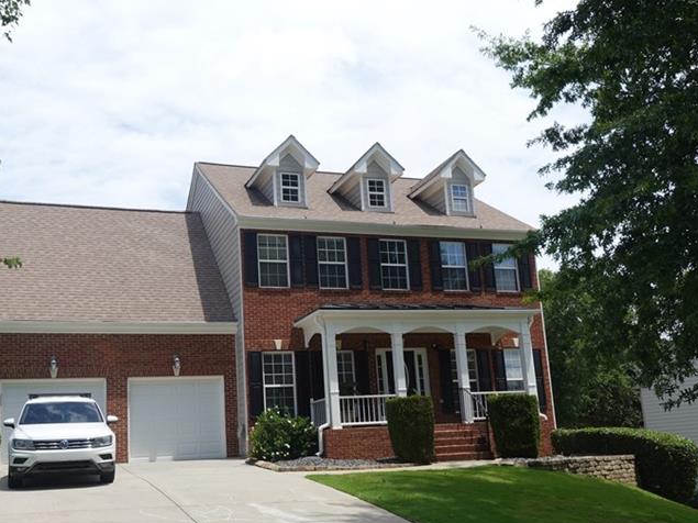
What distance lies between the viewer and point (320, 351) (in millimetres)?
22161

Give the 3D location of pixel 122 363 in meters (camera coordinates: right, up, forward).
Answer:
(-6.07, -2.72, 20.80)

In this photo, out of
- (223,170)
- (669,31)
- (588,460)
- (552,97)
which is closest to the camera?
(669,31)

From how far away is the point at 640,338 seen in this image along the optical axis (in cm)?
1225

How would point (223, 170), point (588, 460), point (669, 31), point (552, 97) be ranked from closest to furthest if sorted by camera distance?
point (669, 31), point (552, 97), point (588, 460), point (223, 170)

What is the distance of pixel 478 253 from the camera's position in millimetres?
25092

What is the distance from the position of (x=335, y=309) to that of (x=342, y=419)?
301 centimetres

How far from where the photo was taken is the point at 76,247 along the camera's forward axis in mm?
23324

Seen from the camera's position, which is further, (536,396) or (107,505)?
(536,396)

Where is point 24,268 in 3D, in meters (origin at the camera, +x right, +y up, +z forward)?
(-9.02, -0.20, 21.61)

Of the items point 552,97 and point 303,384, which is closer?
point 552,97

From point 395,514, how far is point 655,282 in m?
4.96

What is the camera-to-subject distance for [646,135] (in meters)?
11.8

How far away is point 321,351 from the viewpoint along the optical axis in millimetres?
22163

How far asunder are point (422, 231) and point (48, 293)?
434 inches

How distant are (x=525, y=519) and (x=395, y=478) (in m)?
3.97

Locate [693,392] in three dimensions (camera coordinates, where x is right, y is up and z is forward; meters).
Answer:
(5.44, -2.09, 12.64)

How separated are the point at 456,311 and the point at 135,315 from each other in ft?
28.9

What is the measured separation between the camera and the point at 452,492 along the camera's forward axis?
13.4 m

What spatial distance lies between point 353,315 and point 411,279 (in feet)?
12.2

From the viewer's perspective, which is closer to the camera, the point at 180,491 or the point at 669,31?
the point at 669,31

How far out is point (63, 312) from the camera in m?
20.4

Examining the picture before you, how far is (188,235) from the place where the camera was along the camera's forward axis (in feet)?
84.6
